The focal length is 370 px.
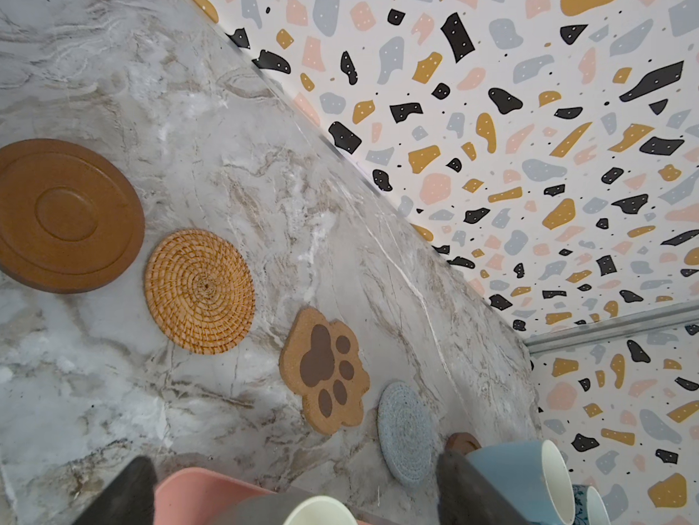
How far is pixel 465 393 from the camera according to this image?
62.0cm

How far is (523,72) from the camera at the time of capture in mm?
517

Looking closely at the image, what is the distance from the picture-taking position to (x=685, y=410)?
0.756m

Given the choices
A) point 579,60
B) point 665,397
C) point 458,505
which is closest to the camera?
point 458,505

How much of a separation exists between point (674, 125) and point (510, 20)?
26.5 centimetres

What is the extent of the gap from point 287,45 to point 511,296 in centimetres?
64.3

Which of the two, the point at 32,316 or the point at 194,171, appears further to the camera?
the point at 194,171

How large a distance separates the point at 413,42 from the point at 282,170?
22.6 centimetres

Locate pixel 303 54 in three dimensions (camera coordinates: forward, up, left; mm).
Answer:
(512, 265, 67)

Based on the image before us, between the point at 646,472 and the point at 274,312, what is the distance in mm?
752

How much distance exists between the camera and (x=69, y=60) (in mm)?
290

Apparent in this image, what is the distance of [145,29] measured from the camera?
36.4cm

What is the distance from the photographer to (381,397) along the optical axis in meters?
0.461

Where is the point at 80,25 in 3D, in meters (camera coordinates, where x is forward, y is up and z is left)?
(0.308, 0.201, 0.245)

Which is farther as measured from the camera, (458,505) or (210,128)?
(210,128)

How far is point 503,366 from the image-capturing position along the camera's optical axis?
77.0cm

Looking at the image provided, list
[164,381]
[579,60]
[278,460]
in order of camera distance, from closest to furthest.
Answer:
[164,381] → [278,460] → [579,60]

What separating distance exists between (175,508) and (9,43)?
1.148ft

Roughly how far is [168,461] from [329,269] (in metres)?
0.267

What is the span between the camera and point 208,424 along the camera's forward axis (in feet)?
0.932

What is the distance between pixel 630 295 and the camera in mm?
812

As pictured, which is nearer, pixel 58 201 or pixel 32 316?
pixel 32 316

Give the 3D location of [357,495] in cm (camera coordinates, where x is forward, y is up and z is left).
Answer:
(38.1, -21.9, -0.5)
